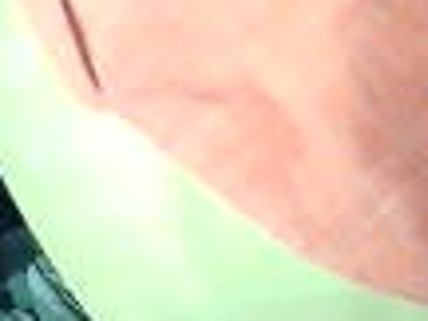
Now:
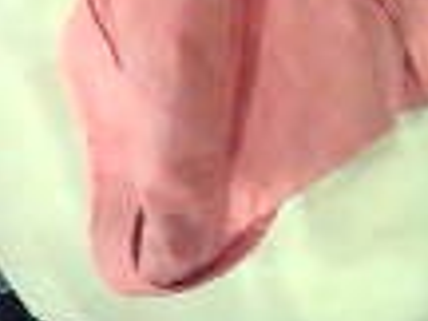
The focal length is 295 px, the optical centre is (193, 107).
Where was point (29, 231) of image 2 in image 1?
[72, 233]
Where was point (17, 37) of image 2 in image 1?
[26, 23]
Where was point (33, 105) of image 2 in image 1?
[49, 90]
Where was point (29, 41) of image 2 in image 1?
[35, 23]
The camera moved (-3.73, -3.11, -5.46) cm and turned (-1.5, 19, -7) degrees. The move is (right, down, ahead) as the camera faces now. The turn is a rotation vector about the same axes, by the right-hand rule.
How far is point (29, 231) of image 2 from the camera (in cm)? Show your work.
In image 1: (72, 233)
Lens distortion: too large to triangulate
Depth ≈ 24.9 cm
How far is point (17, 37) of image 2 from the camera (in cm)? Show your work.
In image 1: (26, 23)
Lens distortion: too large to triangulate
Depth ≈ 19.7 cm
